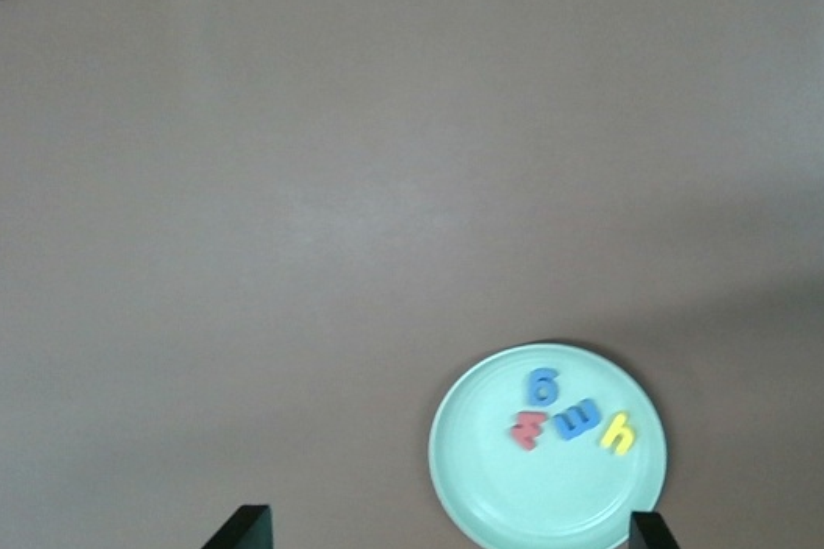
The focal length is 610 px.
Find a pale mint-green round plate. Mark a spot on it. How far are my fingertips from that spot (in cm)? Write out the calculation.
Where the fingertips would meet: pixel (452, 540), depth ≈ 16.4 cm
Pale mint-green round plate: pixel (553, 504), depth ≈ 54.4 cm
Forward = object depth - fingertip depth = 54.4 - 16.4 = 38.0 cm
Right of the fingertips ≈ 6.7 cm
Down from the fingertips ≈ 11.1 cm
Distance = sqrt(forward^2 + right^2 + down^2) = sqrt(38.0^2 + 6.7^2 + 11.1^2) = 40.2 cm
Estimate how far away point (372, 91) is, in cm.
51.1
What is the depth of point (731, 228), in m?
0.494
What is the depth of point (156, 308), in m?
0.565
